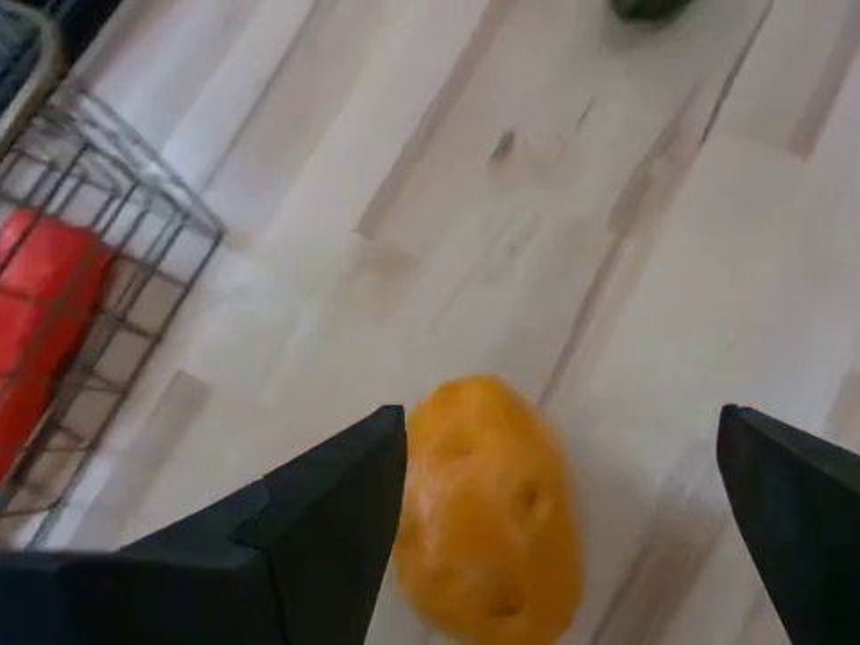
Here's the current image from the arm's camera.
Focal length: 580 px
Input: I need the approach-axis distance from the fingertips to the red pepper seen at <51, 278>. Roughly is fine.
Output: 16 centimetres
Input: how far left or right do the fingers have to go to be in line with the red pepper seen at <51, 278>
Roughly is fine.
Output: Left: 22 centimetres
